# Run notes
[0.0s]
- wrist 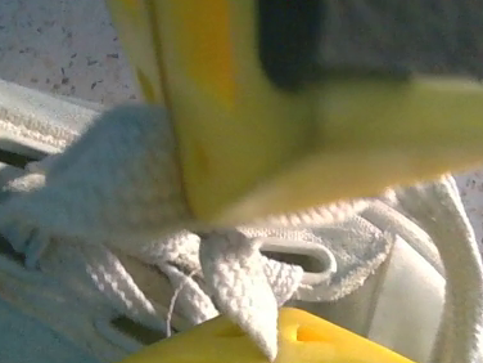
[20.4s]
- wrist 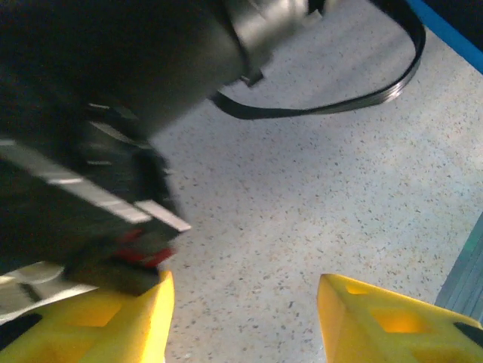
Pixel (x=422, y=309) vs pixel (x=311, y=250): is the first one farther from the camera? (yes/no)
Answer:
No.
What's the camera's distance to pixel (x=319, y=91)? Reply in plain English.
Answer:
Around 34.4 cm.
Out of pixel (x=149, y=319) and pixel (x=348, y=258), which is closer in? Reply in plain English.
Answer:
Pixel (x=149, y=319) is nearer.
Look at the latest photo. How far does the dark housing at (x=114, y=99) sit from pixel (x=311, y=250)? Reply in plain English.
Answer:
Roughly 23.3 cm.
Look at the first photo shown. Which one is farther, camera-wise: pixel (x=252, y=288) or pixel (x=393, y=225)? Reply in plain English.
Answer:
The more distant is pixel (x=393, y=225).
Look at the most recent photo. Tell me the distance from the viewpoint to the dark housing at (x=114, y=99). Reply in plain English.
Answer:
I'd say 5.7 cm.
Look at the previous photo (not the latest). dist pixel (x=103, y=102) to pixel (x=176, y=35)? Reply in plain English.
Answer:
Somewhere around 16.1 cm.
